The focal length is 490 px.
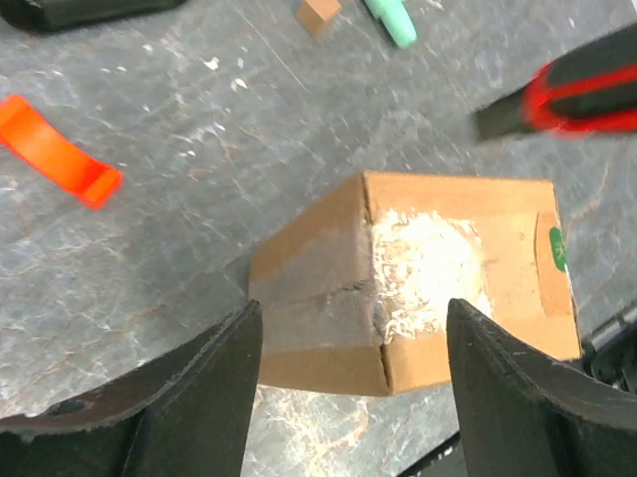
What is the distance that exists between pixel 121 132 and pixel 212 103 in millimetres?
70

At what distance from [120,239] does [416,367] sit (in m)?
0.229

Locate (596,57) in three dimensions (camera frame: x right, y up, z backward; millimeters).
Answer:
(77, 50, -130)

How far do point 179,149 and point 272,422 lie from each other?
0.679ft

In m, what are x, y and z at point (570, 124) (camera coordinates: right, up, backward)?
(0.077, 0.035, -0.145)

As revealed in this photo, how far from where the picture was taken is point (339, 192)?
0.224 metres

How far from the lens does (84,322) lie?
321mm

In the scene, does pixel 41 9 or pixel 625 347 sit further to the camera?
pixel 625 347

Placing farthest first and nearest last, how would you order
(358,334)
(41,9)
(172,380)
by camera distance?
(41,9) > (358,334) > (172,380)

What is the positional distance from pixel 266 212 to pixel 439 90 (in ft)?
0.722

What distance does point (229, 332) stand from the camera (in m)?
0.112

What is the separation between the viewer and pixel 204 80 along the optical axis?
384mm

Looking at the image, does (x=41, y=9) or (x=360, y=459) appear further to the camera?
(x=360, y=459)

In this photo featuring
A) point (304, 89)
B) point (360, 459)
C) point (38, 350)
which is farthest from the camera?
point (304, 89)

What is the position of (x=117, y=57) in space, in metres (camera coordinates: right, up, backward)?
(-0.141, 0.129, -0.363)

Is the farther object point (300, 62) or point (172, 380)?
point (300, 62)

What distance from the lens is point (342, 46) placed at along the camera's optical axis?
44.0cm

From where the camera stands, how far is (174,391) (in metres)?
0.082

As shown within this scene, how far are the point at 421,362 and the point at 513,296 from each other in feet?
0.203

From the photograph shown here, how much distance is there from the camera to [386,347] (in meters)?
0.192

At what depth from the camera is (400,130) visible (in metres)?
0.445

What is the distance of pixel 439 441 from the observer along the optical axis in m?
0.396

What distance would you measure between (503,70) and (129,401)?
532 mm
